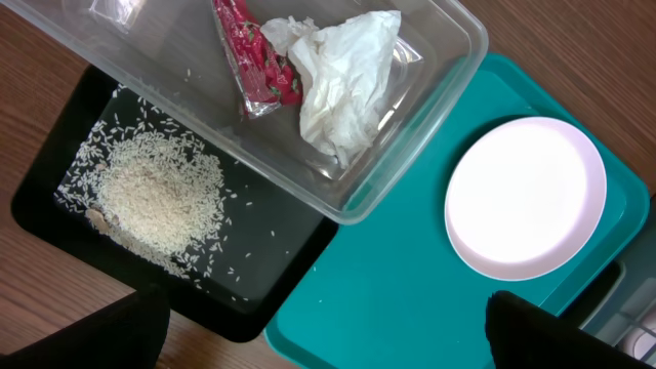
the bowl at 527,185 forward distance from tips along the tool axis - 0.273 metres
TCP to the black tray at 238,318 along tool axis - 0.210 metres
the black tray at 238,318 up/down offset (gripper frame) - Down 0.239 metres
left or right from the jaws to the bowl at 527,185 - Right
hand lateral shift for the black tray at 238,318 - Left 0.107 metres
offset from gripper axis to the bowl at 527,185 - Right 0.228 metres, down 0.095 metres
